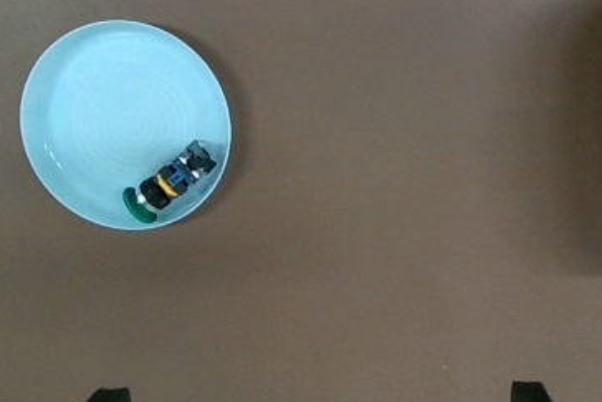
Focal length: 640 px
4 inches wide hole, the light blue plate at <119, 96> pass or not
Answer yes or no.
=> No.
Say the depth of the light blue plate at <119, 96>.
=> 57.0 centimeters.
